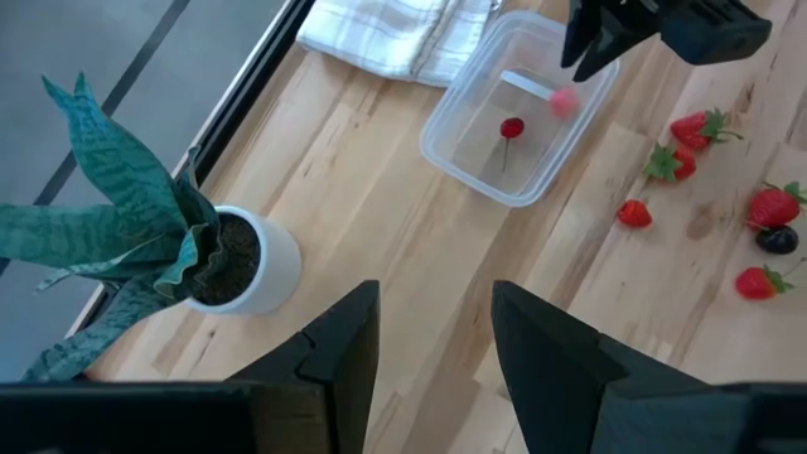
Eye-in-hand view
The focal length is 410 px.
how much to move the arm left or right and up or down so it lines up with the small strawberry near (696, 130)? 24.8 centimetres to the right, 1.6 centimetres up
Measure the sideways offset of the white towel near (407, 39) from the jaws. 1.0 centimetres to the left
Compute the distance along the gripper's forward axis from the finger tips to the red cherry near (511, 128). ~31.2 centimetres
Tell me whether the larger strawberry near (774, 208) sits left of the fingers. no
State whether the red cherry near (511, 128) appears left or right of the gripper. right
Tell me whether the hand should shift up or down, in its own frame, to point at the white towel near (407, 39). up
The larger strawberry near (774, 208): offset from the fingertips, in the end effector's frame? 29.3 centimetres to the right, 4.1 centimetres down, 22.4 centimetres forward
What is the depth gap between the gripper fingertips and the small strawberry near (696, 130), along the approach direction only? ~27.5 centimetres
